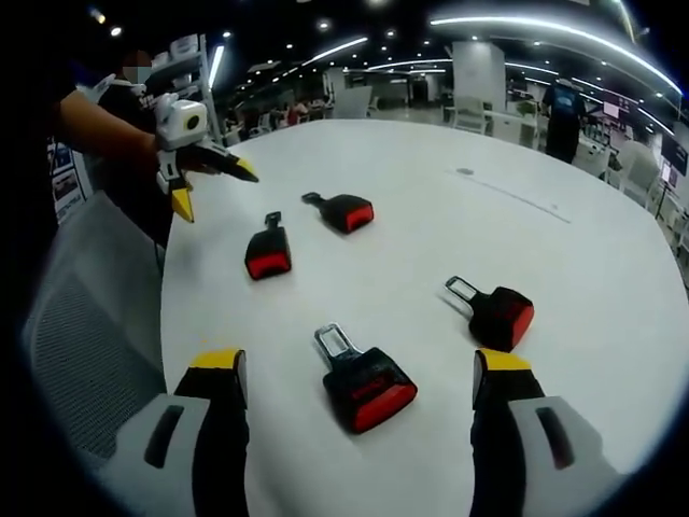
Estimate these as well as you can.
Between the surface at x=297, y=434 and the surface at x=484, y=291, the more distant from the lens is the surface at x=484, y=291.
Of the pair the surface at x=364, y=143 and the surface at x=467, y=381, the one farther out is the surface at x=364, y=143.
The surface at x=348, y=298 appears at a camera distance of 22 centimeters.
